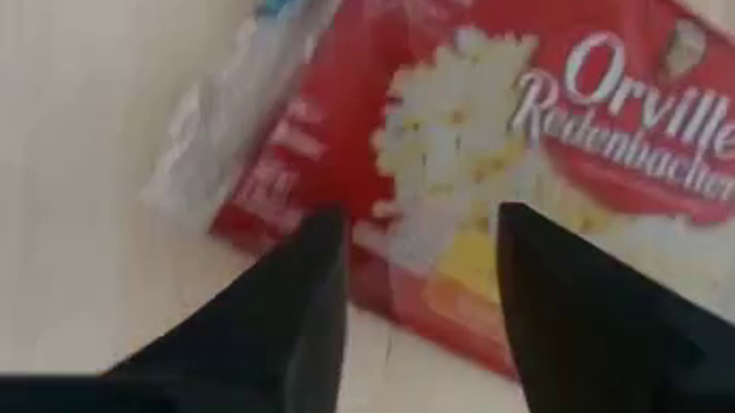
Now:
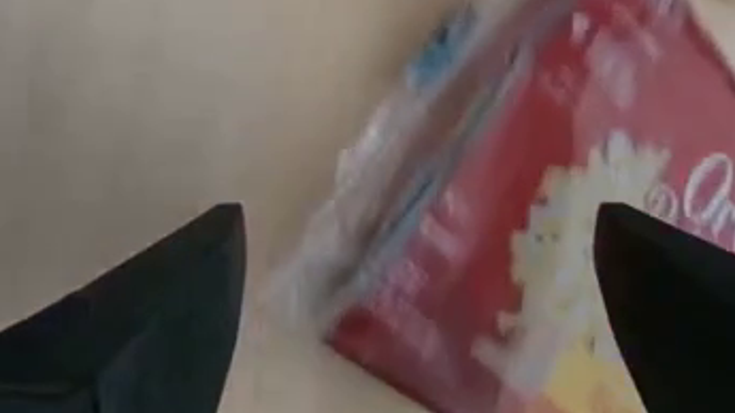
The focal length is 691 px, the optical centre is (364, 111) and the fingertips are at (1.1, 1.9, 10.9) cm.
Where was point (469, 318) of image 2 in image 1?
[343, 207]
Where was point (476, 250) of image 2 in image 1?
[337, 147]
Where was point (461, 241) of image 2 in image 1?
[321, 141]
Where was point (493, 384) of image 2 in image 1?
[381, 265]
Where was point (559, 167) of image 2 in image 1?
[407, 69]
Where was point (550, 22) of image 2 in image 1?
out of view
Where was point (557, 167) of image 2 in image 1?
[405, 70]
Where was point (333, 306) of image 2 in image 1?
[209, 206]
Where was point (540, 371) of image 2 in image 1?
[428, 251]
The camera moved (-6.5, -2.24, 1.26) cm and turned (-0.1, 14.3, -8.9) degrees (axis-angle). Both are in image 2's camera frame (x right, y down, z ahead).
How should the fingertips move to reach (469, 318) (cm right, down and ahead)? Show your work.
Same point in image 1: (343, 207)
Lens distortion: small
Without the rotation = (343, 207) rotated by (0.1, -14.3, 8.9) degrees = (151, 191)
Shift in x = 151 - 469 = -318 px
Pixels from centre = 151 - 364 = -213 px
Depth = (focal length * move right - pixels from centre * move ahead) / shift = (691 * (-6.5) - (-213) * 1.26) / (-318) = (-4491.5 - (-268.38)) / (-318) = -4223.12 / (-318) = 13.3 cm
Right of the camera = (x - centre x) * depth / focal length = (469 - 364) * 13.3 / 691 = 2.0 cm
Down from the camera = (y - centre y) * depth / focal length = (318 - 111) * 13.3 / 691 = 4.0 cm
From the fingertips = (right, down, depth) - fingertips = (2.0, 4.0, 13.3) - (1.1, 1.9, 10.9) = (0.9, 2.1, 2.4) cm
Between the fingers? no
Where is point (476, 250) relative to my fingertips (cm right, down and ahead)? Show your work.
Same point in image 1: (337, 147)
Lens distortion: small
Without the rotation = (337, 147) rotated by (0.1, -14.3, 8.9) degrees = (154, 129)
Shift in x = 154 - 476 = -322 px
Pixels from centre = 154 - 364 = -210 px
Depth = (focal length * move right - pixels from centre * move ahead) / shift = (691 * (-6.5) - (-210) * 1.26) / (-322) = (-4491.5 - (-264.6)) / (-322) = -4226.9 / (-322) = 13.1 cm
Right of the camera = (x - centre x) * depth / focal length = (476 - 364) * 13.1 / 691 = 2.1 cm
Down from the camera = (y - centre y) * depth / focal length = (250 - 111) * 13.1 / 691 = 2.6 cm
From the fingertips = (right, down, depth) - fingertips = (2.1, 2.6, 13.1) - (1.1, 1.9, 10.9) = (1.0, 0.7, 2.2) cm
Between the fingers? no
